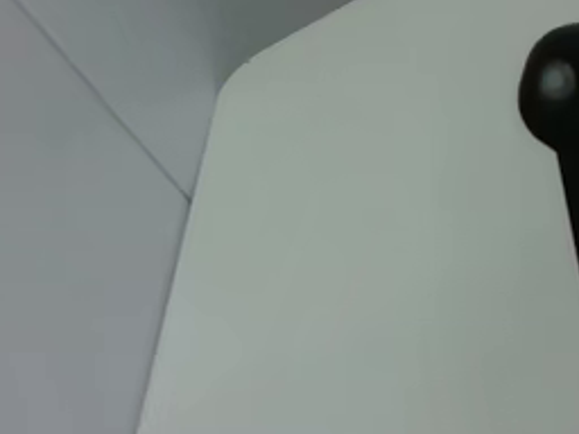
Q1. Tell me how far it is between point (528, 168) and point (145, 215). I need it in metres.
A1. They're about 0.196 metres apart.

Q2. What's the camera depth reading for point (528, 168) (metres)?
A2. The depth is 0.478 metres.

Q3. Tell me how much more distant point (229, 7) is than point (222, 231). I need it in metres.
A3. Roughly 0.161 metres farther from the camera.

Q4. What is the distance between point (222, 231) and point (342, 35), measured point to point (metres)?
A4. Straight line: 0.118 metres.

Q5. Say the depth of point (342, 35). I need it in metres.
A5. Point (342, 35) sits about 0.649 metres away.

